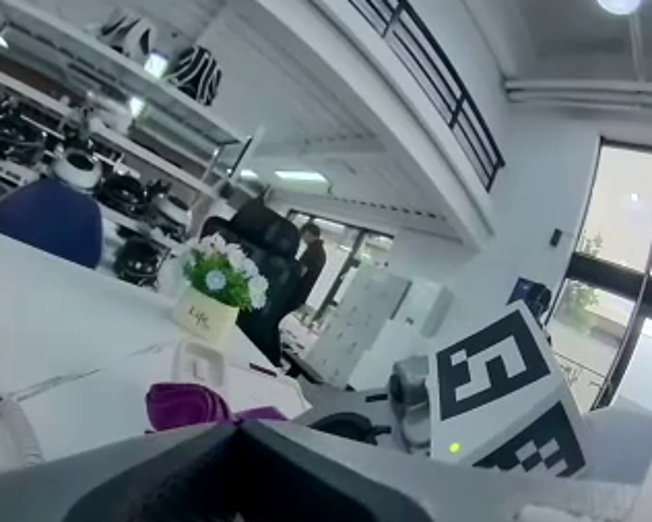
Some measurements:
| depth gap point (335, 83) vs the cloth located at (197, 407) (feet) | 6.8 |
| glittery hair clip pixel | Can't see any glittery hair clip. |
